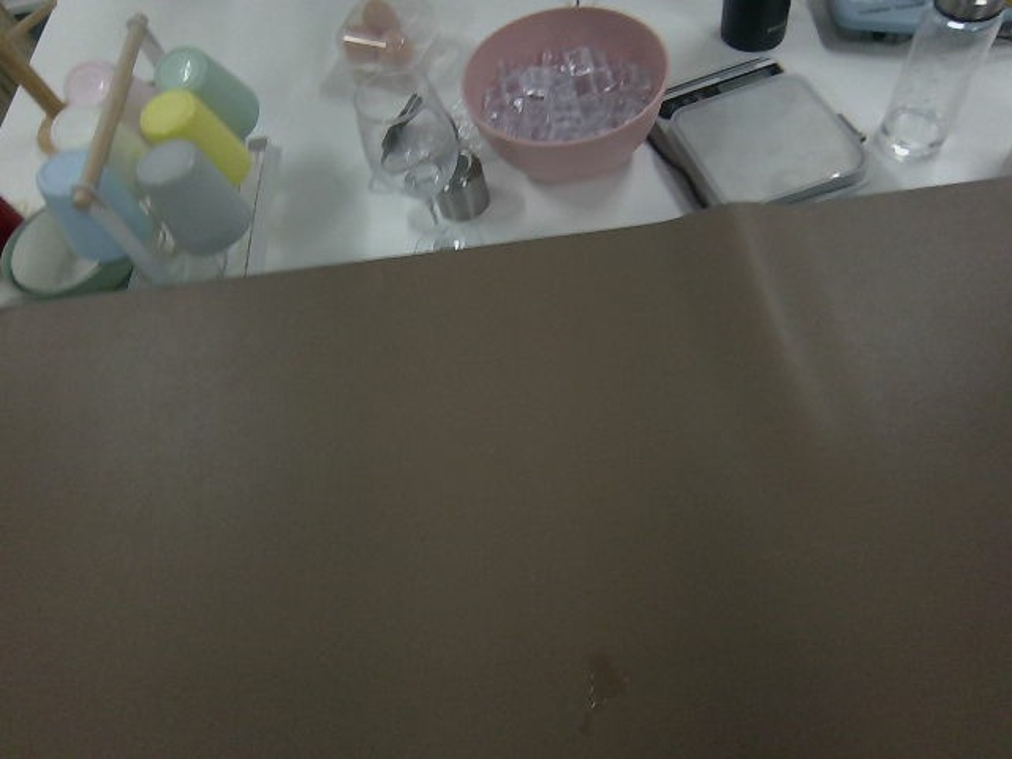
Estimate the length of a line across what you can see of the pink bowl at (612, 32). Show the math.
Actual span: about 16.2 cm
Edges: (464, 94), (661, 94)
Apparent span = 661 - 464 = 197 px
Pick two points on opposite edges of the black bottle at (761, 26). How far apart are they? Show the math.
Actual span: about 5.5 cm
Edges: (721, 26), (785, 26)
Apparent span = 785 - 721 = 64 px
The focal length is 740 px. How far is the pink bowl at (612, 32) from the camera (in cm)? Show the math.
Depth = focal length * actual span / apparent span = 740 * 16.2 / 197 = 60.9 cm
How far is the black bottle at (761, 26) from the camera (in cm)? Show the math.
Depth = focal length * actual span / apparent span = 740 * 5.5 / 64 = 63.6 cm
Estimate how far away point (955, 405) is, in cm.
42.9
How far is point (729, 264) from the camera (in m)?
0.473
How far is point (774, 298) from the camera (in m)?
0.463
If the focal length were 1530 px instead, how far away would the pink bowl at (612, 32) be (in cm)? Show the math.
Depth = focal length * actual span / apparent span = 1530 * 16.2 / 197 = 125.8 cm
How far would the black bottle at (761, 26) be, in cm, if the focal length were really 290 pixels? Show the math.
Depth = focal length * actual span / apparent span = 290 * 5.5 / 64 = 24.9 cm
